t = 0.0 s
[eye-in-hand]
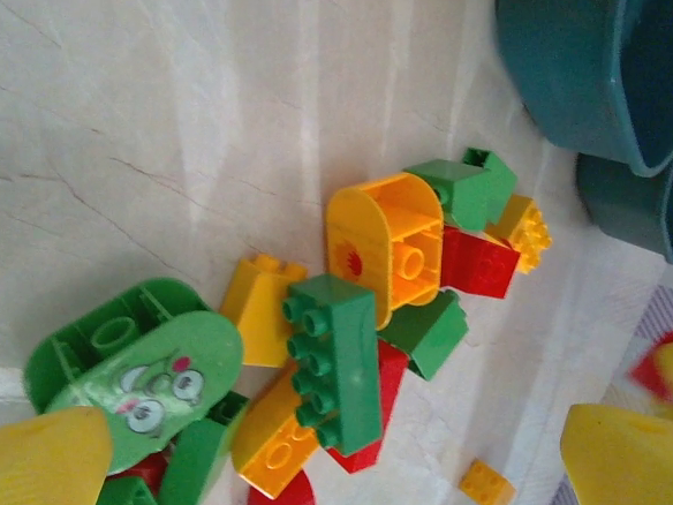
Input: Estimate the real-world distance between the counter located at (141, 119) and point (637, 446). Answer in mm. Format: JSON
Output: {"result_mm": 147}
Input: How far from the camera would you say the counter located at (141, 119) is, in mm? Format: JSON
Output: {"result_mm": 140}
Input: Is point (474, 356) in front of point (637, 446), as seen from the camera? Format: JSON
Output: {"result": false}
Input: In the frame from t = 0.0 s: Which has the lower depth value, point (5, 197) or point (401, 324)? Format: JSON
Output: {"result": "point (5, 197)"}
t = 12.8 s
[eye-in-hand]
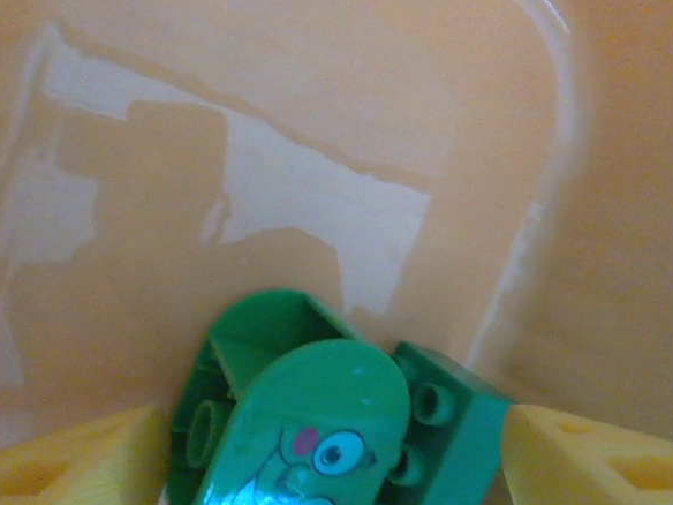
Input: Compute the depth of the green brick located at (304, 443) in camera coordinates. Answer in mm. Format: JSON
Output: {"result_mm": 84}
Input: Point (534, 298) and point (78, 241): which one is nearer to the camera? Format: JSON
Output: {"result": "point (78, 241)"}
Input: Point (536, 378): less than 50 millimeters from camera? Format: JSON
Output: {"result": false}
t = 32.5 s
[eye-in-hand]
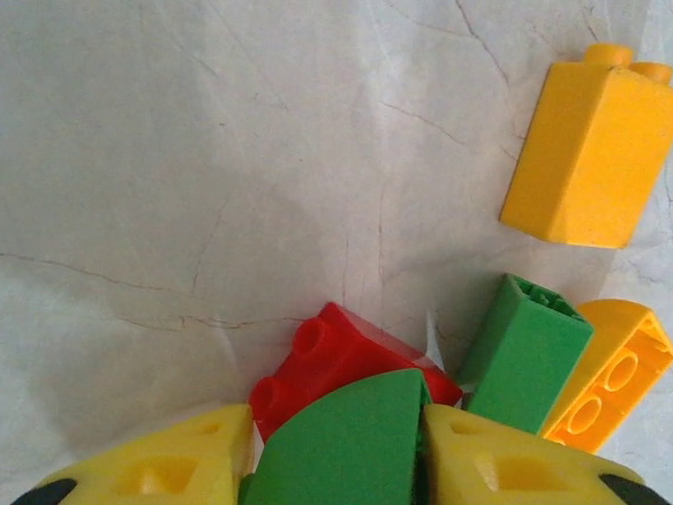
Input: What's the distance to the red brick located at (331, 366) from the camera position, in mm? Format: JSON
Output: {"result_mm": 88}
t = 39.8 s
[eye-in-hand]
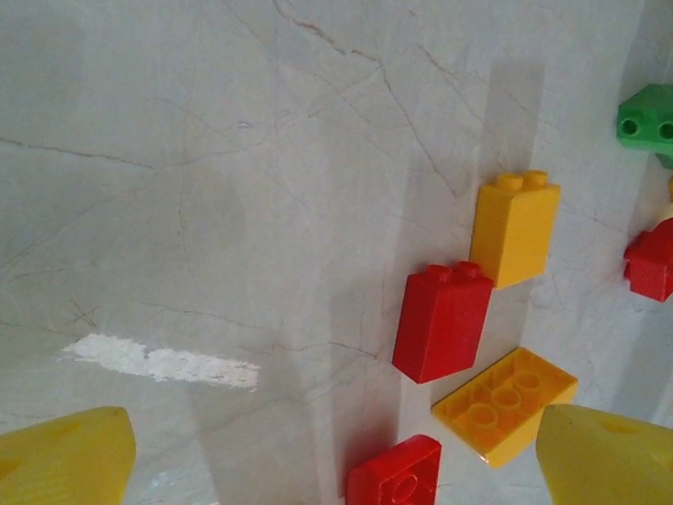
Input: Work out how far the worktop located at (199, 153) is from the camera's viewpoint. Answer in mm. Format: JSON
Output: {"result_mm": 110}
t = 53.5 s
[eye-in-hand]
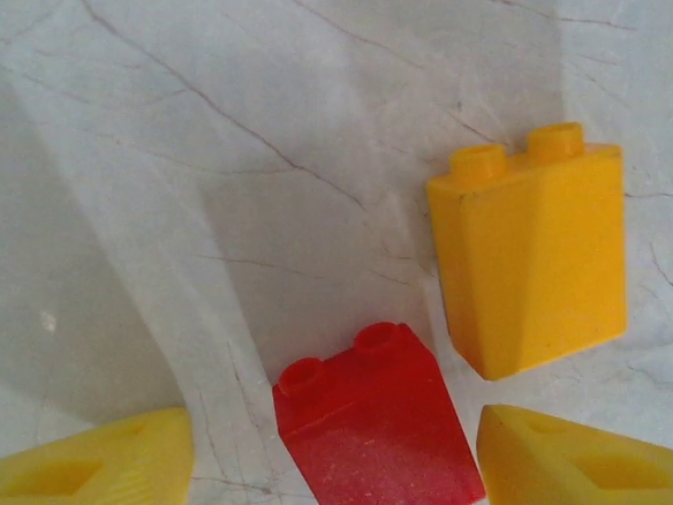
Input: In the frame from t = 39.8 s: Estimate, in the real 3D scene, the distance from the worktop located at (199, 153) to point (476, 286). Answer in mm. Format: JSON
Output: {"result_mm": 108}
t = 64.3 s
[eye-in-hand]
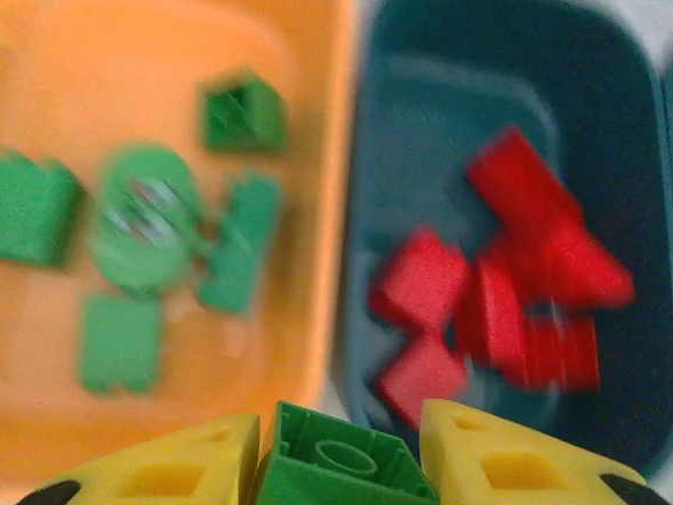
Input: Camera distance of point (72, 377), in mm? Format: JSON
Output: {"result_mm": 199}
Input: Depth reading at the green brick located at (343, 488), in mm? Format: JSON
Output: {"result_mm": 62}
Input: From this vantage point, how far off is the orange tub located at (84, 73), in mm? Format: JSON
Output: {"result_mm": 221}
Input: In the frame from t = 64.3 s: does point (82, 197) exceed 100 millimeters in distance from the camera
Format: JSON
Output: {"result": true}
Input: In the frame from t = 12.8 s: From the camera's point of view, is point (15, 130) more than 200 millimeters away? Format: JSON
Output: {"result": false}
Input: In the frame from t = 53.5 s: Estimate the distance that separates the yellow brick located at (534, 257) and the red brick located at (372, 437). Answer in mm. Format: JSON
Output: {"result_mm": 44}
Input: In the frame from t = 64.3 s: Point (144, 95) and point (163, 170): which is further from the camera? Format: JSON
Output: {"result": "point (144, 95)"}
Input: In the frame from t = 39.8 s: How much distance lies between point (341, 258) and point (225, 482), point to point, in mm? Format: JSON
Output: {"result_mm": 84}
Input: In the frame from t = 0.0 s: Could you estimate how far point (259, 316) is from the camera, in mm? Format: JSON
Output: {"result_mm": 174}
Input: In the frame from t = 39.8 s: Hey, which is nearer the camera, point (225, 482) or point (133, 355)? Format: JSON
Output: {"result": "point (133, 355)"}
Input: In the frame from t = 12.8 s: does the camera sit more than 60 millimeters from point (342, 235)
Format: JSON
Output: {"result": true}
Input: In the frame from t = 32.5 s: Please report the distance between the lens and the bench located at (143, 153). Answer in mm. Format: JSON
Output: {"result_mm": 74}
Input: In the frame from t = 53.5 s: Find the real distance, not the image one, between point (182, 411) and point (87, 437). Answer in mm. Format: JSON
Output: {"result_mm": 17}
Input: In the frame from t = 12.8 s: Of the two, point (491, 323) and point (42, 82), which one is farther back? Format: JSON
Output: {"result": "point (491, 323)"}
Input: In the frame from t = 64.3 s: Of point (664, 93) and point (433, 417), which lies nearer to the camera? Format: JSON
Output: {"result": "point (433, 417)"}
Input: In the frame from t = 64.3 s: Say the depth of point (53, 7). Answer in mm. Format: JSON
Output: {"result_mm": 220}
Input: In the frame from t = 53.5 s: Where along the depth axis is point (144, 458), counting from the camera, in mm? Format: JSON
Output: {"result_mm": 70}
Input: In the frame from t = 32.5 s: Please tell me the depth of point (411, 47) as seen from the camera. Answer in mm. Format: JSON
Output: {"result_mm": 87}
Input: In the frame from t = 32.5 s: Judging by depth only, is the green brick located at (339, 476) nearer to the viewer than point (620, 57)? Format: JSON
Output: {"result": true}
